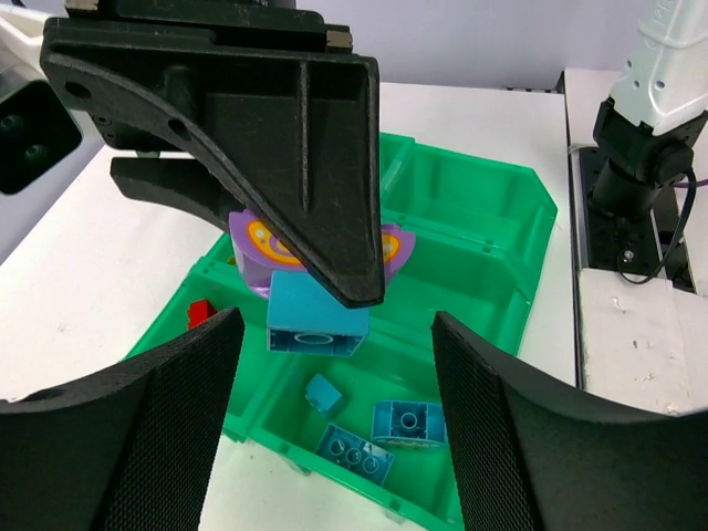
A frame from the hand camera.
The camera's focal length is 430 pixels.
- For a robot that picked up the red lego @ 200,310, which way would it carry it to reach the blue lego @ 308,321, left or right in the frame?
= right
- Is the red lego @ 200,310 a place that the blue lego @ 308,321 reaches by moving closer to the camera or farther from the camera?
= farther
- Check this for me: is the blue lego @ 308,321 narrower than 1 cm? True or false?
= False
